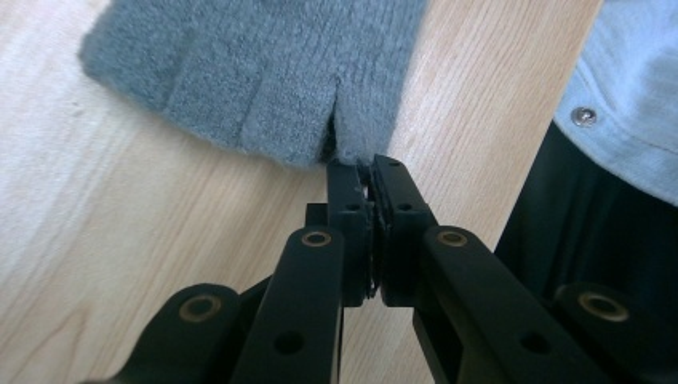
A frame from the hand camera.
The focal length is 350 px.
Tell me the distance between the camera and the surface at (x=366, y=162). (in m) 0.107 m
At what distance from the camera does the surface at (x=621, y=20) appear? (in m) 0.169 m
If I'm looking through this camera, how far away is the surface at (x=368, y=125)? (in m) 0.109 m
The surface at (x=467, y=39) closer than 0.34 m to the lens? yes
